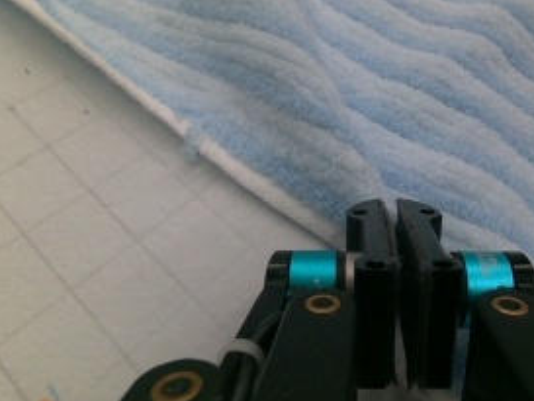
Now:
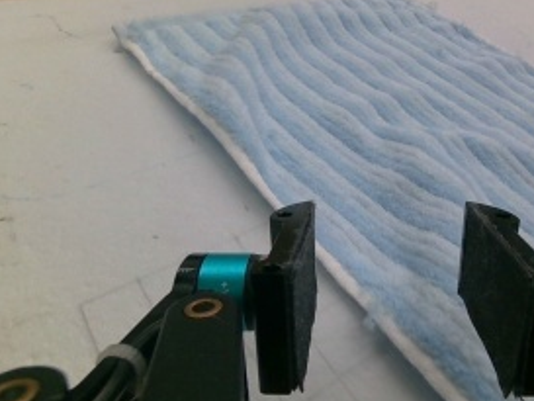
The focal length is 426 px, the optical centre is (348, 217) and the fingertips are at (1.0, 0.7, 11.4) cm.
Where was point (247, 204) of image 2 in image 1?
[29, 65]
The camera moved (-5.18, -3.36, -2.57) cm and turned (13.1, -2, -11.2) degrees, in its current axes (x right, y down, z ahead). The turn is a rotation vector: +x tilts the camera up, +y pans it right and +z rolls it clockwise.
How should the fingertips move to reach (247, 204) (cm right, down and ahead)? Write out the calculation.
Match in image 1: (29, 65)
Lens distortion: small
Corrected for the turn = (29, 65) rotated by (-13.1, 2, 11.2) degrees = (94, 118)
Disparity in x = 94 - 247 = -153 px
Pixels from centre = 94 - 348 = -254 px
Depth = (focal length * move right - pixels from centre * move ahead) / disparity = (426 * (-5.18) - (-254) * (-2.57)) / (-153) = (-2206.68 - 652.78) / (-153) = -2859.46 / (-153) = 18.7 cm
Right of the camera = (x - centre x) * depth / focal length = (247 - 348) * 18.7 / 426 = -4.4 cm
Down from the camera = (y - centre y) * depth / focal length = (204 - 217) * 18.7 / 426 = -0.6 cm
From the fingertips = (right, down, depth) - fingertips = (-4.4, -0.6, 18.7) - (1.0, 0.7, 11.4) = (-5.4, -1.3, 7.3) cm
Between the fingers? no
